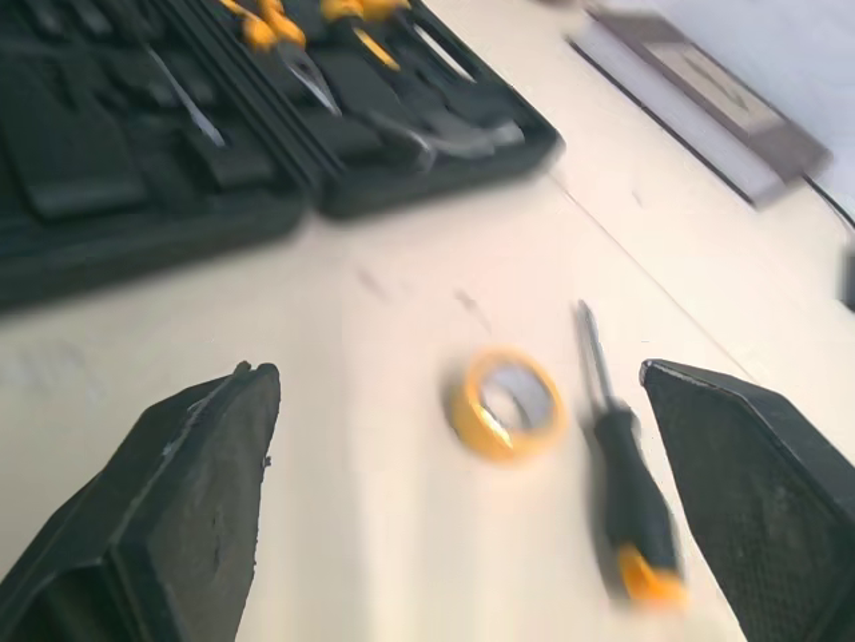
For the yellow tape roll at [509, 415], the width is 42 millimetres.
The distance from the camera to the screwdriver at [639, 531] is 195 millimetres.
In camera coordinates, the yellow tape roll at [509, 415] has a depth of 216 millimetres.
